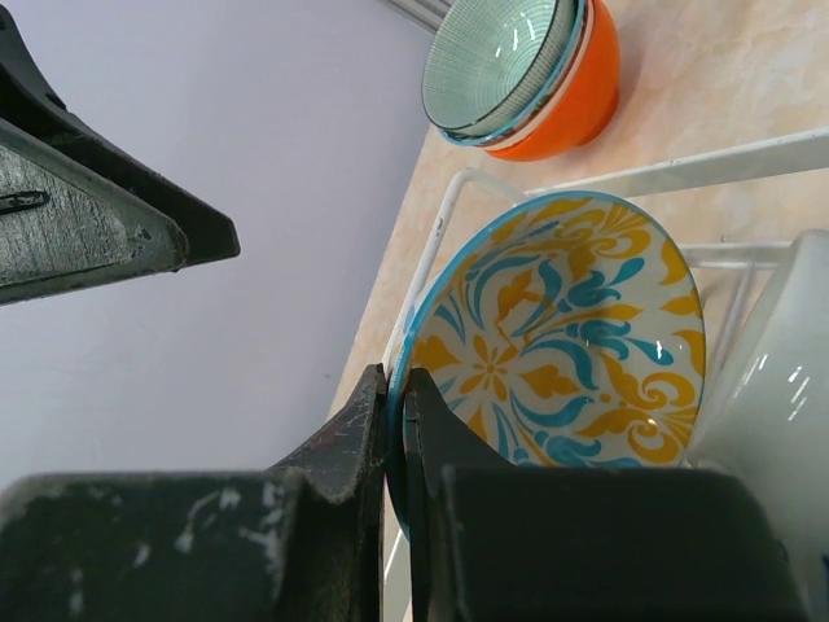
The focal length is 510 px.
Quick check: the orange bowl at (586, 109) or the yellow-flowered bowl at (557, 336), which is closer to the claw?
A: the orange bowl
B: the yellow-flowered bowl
B

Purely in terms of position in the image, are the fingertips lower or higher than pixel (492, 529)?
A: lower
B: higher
B

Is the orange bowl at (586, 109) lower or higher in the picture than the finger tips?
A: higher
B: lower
A

